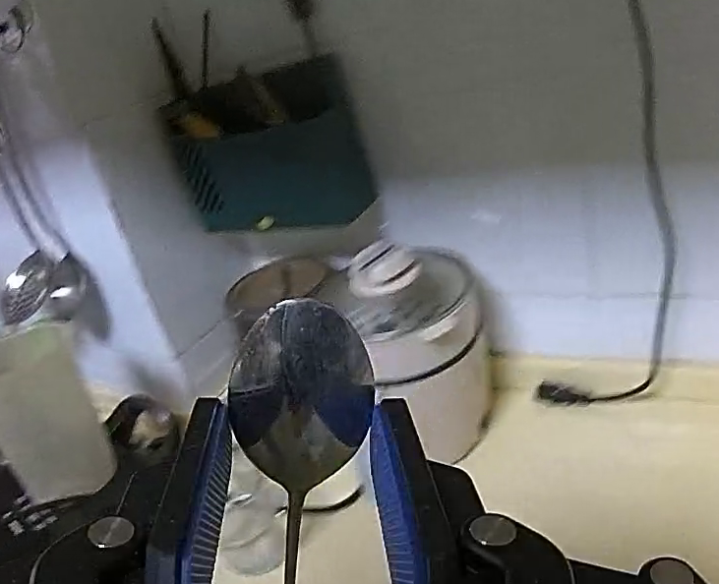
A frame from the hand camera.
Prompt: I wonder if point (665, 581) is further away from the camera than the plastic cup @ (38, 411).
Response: no

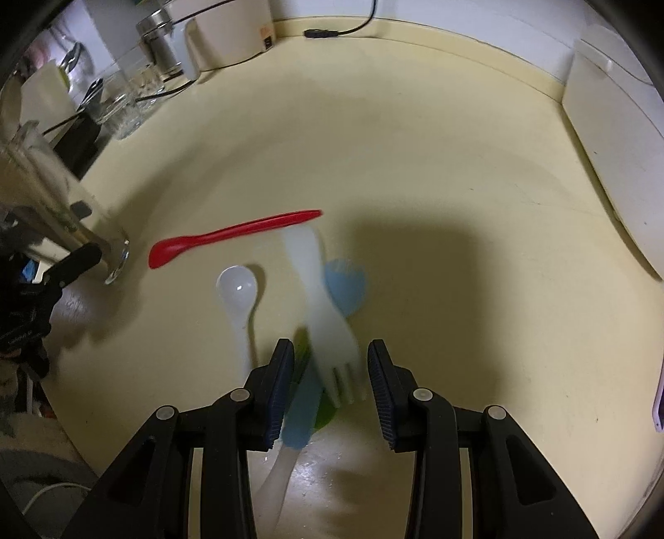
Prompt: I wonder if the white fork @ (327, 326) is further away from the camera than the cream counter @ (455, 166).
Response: no

